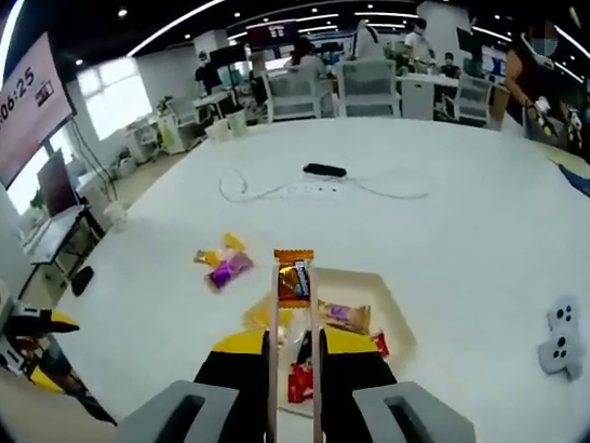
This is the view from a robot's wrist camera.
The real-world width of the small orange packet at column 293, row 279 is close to 1.9 cm.
